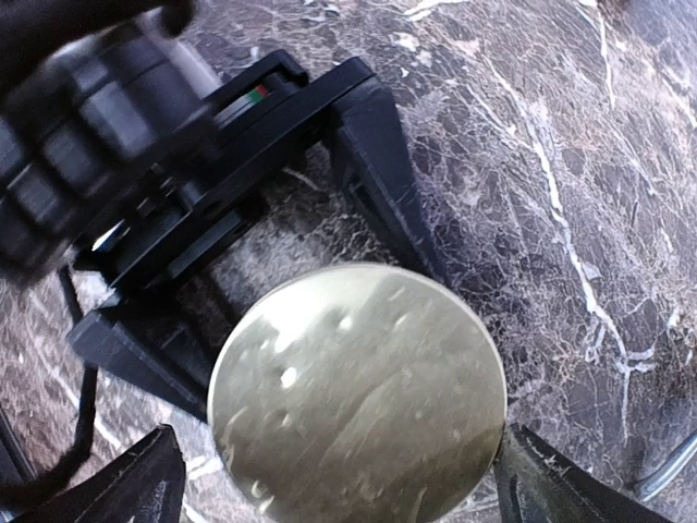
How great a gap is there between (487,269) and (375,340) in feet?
0.303

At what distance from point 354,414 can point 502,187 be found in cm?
13.0

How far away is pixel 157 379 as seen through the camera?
0.112 metres

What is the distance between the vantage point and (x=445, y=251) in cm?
16.4

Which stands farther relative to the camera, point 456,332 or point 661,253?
point 661,253

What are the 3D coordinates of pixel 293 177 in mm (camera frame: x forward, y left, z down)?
(169, 21, -39)

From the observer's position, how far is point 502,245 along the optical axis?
164mm

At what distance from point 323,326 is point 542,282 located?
0.122 meters

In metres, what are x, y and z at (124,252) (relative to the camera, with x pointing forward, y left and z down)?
(0.116, 0.075, -0.004)

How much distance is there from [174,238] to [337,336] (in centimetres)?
7.0

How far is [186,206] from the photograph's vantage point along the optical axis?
0.360ft

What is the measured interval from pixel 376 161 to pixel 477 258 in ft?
0.266

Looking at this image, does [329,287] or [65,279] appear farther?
[65,279]

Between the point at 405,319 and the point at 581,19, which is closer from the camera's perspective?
the point at 405,319

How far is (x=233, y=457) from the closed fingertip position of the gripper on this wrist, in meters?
0.029

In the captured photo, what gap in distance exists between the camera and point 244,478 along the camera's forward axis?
9.0cm

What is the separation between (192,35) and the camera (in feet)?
0.594

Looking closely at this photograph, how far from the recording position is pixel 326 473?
0.294 feet

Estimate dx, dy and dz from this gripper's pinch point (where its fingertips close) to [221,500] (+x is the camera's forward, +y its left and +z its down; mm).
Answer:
(60, 58, 66)

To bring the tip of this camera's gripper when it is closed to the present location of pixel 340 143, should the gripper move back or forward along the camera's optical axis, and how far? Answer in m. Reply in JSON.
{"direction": "forward", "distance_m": 0.018}

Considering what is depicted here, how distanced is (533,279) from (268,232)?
12.7cm

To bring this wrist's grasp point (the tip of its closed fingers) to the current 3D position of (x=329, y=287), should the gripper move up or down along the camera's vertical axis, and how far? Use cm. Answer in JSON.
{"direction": "up", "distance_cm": 4.6}

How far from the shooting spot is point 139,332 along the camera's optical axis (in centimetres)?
11.4

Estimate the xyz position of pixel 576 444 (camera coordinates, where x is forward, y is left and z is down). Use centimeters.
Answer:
(15.2, -12.5, 9.5)

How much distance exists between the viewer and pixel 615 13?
0.589 feet
